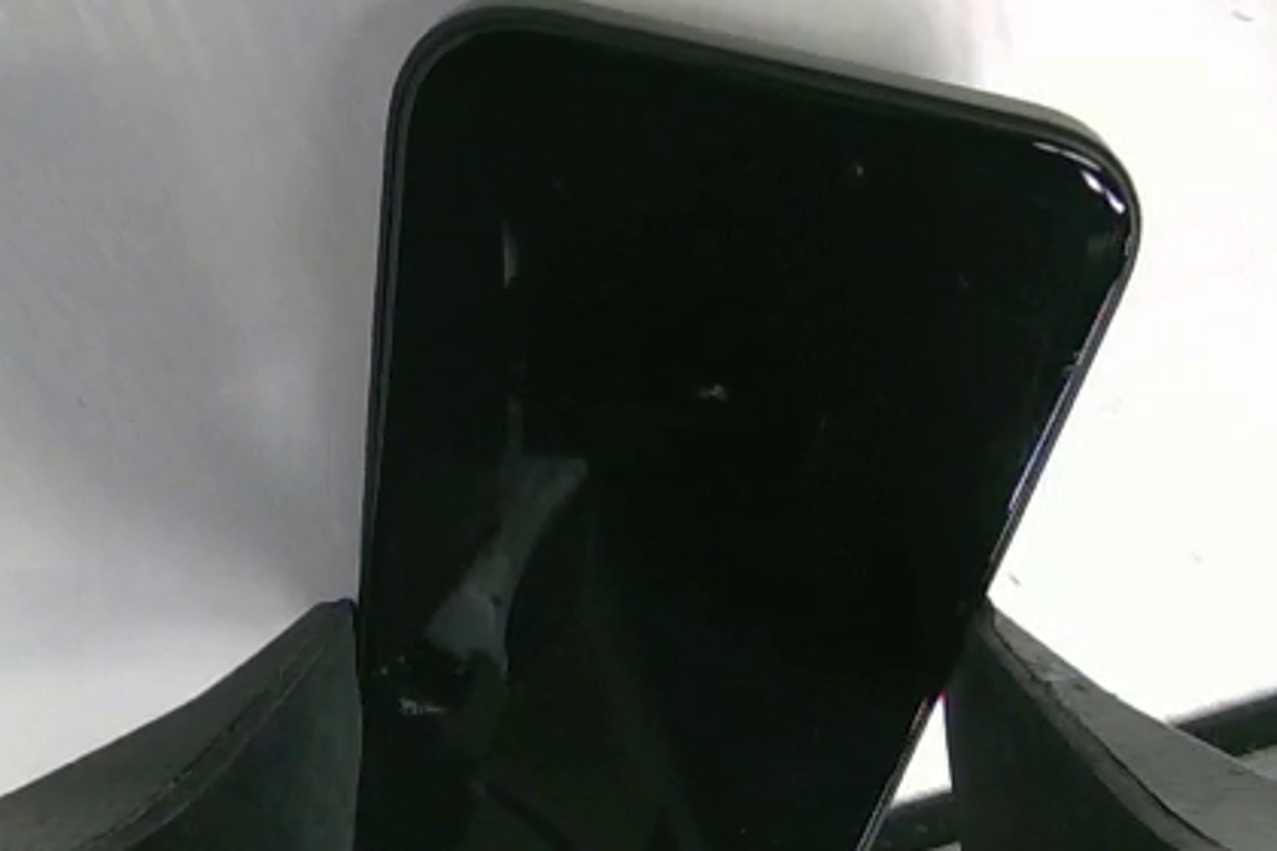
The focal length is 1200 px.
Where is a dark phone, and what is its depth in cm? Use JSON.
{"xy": [737, 335], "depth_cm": 11.3}
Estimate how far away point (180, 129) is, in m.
0.12
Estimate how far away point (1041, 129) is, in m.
0.10
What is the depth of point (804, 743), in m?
0.14
